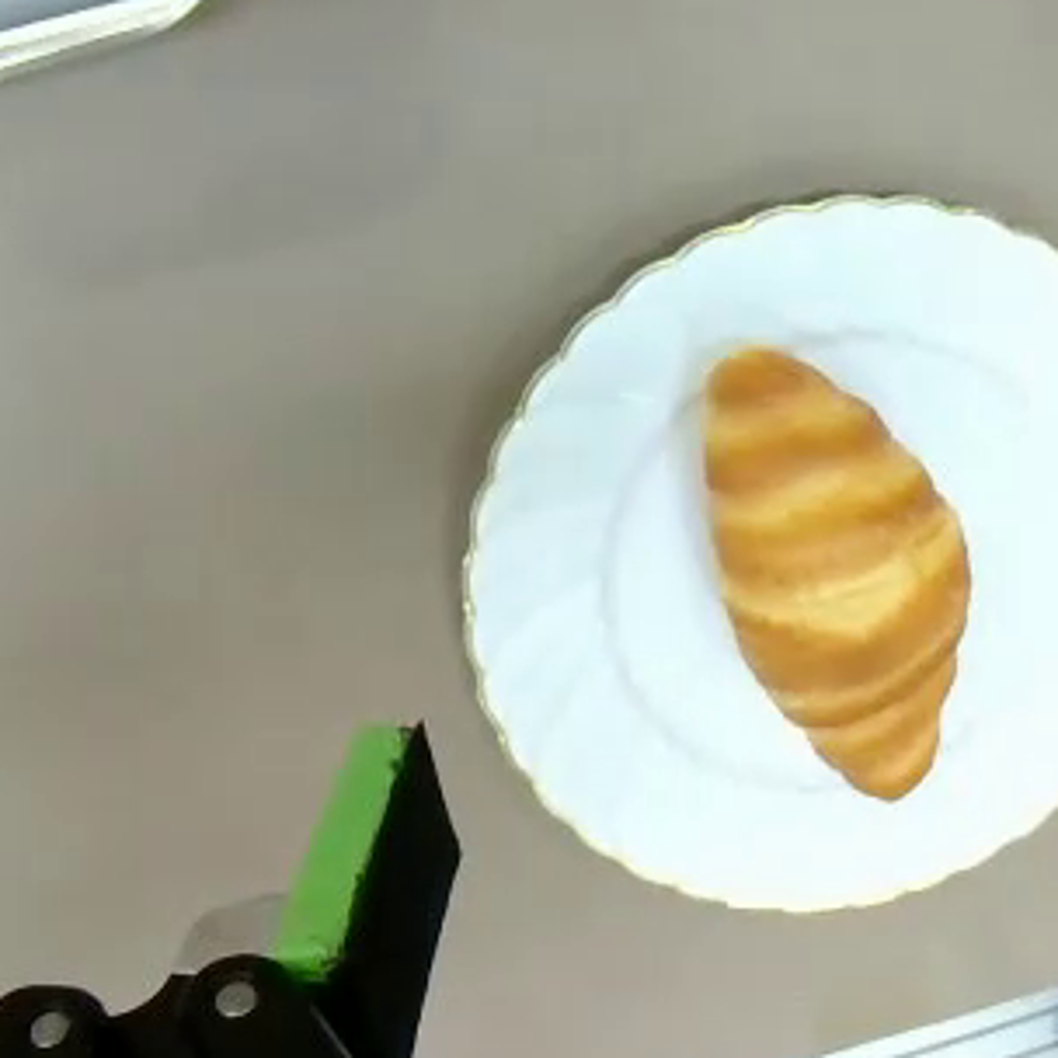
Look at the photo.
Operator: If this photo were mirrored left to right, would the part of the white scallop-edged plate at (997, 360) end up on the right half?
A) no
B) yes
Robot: A
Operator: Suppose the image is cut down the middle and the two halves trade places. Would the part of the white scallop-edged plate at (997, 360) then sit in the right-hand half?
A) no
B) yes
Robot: A
